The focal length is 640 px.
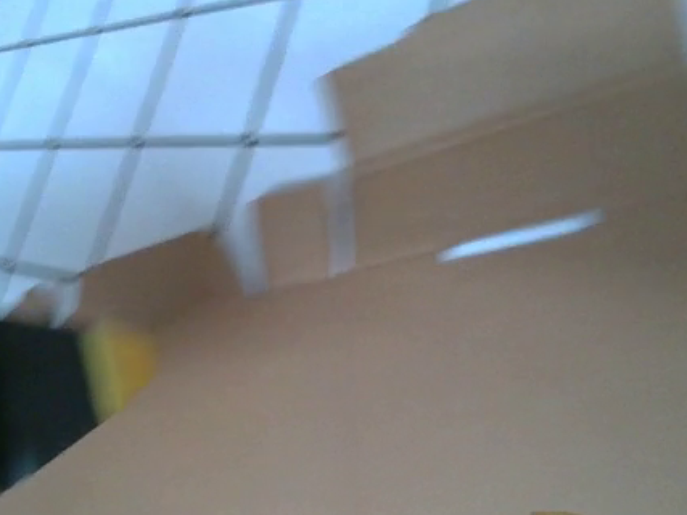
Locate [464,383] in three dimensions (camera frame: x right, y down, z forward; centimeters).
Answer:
(4.9, 5.2, 26.3)

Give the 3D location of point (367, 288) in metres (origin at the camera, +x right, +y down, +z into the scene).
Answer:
(0.011, 0.015, 0.301)

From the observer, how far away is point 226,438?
30.8 centimetres

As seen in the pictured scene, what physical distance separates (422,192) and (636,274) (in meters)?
0.100

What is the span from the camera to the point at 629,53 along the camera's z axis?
28.3cm

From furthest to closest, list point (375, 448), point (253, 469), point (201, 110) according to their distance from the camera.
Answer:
point (201, 110)
point (253, 469)
point (375, 448)

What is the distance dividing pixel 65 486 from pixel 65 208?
197 mm

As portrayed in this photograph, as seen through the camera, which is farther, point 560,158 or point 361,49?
point 361,49

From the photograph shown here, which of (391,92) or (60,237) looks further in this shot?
(60,237)

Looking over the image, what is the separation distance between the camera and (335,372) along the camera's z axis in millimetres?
293

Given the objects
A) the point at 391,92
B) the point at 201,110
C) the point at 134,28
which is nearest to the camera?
the point at 391,92

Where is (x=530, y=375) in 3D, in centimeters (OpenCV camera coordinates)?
(7.2, 4.6, 25.3)

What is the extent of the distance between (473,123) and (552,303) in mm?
96

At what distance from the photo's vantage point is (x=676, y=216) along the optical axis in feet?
0.821

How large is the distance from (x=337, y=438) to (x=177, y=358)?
0.111 meters

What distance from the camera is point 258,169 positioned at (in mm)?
363

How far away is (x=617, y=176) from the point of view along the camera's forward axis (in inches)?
10.50

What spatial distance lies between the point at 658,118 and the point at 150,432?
280 millimetres

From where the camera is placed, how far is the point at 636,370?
237 millimetres

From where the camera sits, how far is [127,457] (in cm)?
33.3

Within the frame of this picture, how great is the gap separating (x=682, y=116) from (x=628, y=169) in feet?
0.089

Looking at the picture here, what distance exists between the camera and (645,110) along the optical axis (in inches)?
10.66

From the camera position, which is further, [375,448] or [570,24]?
[570,24]
